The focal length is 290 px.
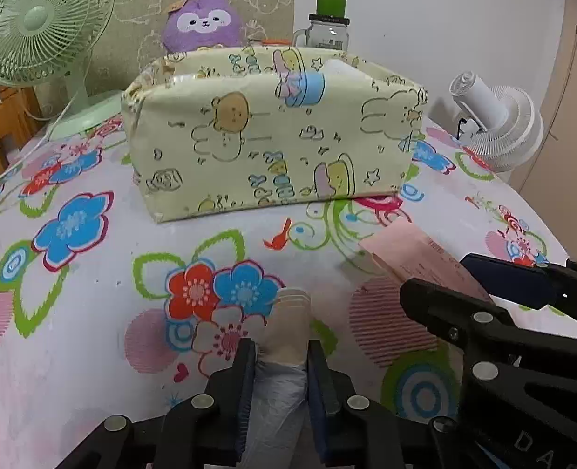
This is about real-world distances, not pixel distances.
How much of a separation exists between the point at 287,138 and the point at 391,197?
4.43 inches

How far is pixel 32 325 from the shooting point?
0.124m

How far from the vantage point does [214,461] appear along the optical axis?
2.18 inches

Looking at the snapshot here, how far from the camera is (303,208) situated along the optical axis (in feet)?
0.687

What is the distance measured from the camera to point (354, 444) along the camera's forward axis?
0.058 m

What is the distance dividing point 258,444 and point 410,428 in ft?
0.187

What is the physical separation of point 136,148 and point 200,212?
0.218 feet

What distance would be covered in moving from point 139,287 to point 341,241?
0.132m

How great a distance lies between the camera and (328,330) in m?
0.142

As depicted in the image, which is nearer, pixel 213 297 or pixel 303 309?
pixel 303 309

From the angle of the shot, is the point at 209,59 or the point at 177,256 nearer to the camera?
the point at 177,256

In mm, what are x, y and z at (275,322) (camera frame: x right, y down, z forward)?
(-6, 40, 124)

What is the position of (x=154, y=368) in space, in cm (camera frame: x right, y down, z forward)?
(-6.7, 6.5, 12.0)

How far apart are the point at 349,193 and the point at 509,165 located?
638mm

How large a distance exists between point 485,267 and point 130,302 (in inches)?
7.68

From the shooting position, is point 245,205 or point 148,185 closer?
point 148,185

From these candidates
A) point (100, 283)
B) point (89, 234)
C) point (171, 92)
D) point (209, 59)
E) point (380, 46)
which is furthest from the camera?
point (380, 46)

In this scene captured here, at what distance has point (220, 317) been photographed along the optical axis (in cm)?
14.4

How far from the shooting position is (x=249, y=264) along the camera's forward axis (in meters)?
0.170

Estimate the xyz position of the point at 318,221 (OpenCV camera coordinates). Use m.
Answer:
(0.021, -0.009, 0.201)

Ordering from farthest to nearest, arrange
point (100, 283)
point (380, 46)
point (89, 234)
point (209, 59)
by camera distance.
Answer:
1. point (380, 46)
2. point (209, 59)
3. point (89, 234)
4. point (100, 283)

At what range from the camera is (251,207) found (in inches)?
8.16

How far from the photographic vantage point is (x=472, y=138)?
2.050 ft
